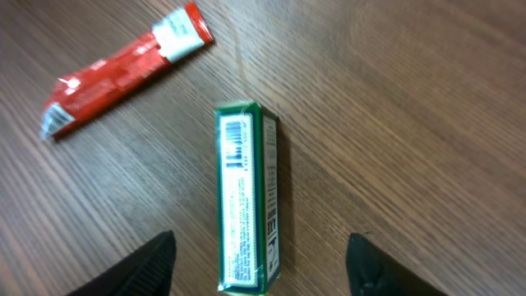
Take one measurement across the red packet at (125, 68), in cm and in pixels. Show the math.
True size: about 13.2 cm
Endpoints: (43, 117), (204, 22)
Apparent size = sqrt((204 - 43)^2 + (117 - 22)^2) = 187 px
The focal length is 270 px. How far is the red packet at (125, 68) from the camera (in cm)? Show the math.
Distance = focal length * true size / apparent size = 270 * 13.2 / 187 = 19.1 cm
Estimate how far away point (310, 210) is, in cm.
15.6
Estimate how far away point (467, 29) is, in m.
0.138
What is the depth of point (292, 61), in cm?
16.1
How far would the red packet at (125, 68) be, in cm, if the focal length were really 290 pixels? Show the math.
Distance = focal length * true size / apparent size = 290 * 13.2 / 187 = 20.5 cm
